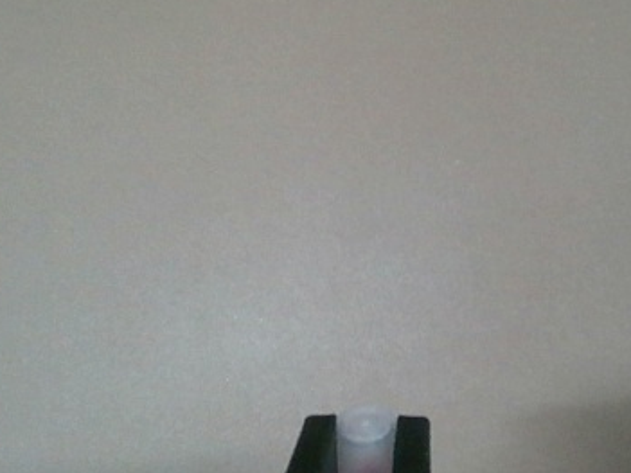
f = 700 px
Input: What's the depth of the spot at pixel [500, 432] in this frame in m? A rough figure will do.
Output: 0.29
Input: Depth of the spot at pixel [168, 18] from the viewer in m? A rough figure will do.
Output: 0.38
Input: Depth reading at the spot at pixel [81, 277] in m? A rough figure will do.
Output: 0.37
